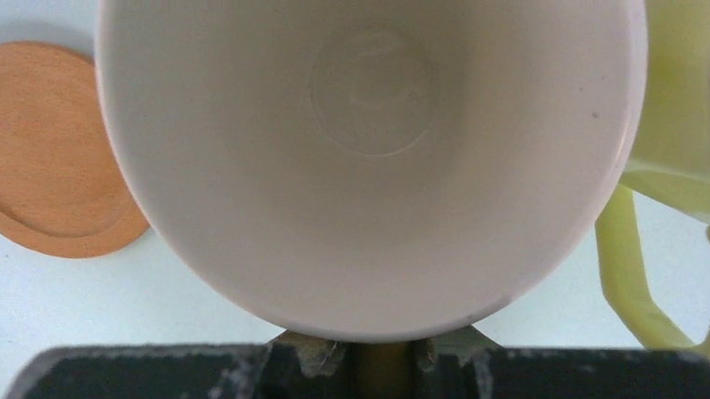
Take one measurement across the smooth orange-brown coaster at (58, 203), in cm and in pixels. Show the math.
True span ≈ 8.9 cm
Opposite edges: (65, 49), (65, 257)
Span in the image = 257 - 49 = 208 px
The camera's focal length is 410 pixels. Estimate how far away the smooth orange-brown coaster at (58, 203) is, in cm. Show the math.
Distance from the camera = focal length × true span / span in the image = 410 × 8.9 / 208 = 17.5 cm
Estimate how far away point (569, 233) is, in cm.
7.1
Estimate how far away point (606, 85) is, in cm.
6.7
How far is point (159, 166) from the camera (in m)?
0.071
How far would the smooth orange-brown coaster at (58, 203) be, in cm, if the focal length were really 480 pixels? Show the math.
Distance from the camera = focal length × true span / span in the image = 480 × 8.9 / 208 = 20.5 cm
